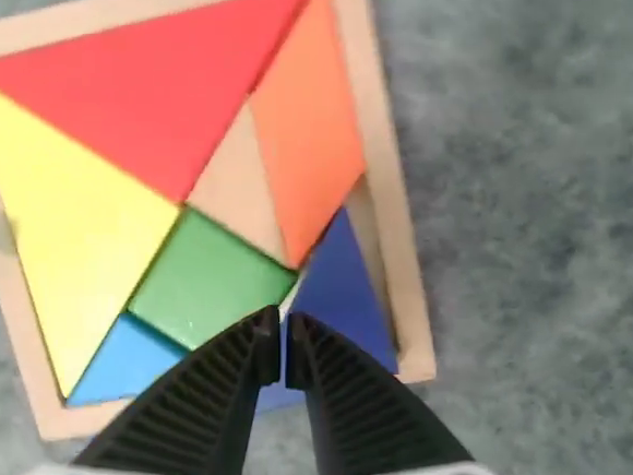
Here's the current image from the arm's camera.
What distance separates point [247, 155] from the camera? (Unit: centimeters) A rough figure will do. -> 13 centimeters
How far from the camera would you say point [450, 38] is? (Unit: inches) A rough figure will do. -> 5 inches
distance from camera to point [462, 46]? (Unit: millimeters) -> 134 millimeters
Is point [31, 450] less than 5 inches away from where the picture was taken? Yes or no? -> No
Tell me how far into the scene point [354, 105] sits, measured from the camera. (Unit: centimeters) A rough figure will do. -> 13 centimeters
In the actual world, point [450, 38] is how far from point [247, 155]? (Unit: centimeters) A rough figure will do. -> 6 centimeters
